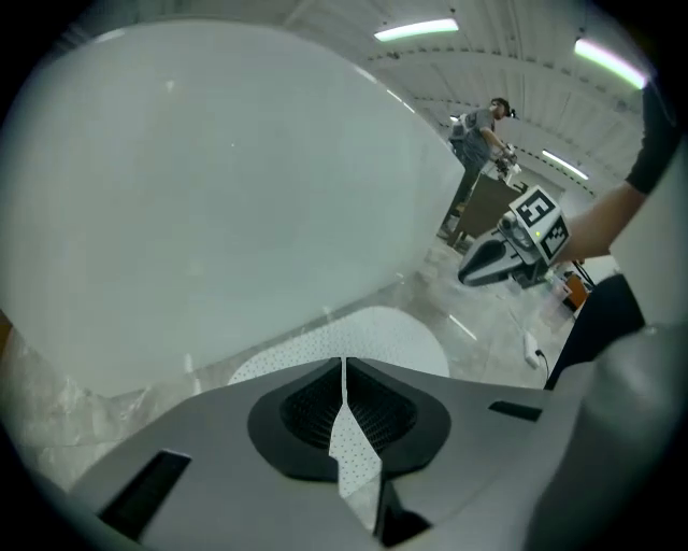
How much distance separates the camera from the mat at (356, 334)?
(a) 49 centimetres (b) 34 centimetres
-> (a) 49 centimetres
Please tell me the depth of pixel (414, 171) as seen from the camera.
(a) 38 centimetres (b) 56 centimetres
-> (a) 38 centimetres
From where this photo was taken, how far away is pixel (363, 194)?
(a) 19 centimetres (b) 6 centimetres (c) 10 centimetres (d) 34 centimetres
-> (d) 34 centimetres
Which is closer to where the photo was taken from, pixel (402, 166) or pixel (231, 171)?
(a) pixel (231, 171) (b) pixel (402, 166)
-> (a) pixel (231, 171)
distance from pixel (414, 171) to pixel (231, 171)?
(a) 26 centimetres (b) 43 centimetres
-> (b) 43 centimetres
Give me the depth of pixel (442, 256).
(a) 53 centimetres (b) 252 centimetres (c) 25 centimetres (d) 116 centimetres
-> (d) 116 centimetres
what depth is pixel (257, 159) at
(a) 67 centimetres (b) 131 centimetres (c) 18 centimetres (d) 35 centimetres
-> (c) 18 centimetres
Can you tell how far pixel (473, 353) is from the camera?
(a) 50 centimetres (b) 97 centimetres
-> (a) 50 centimetres
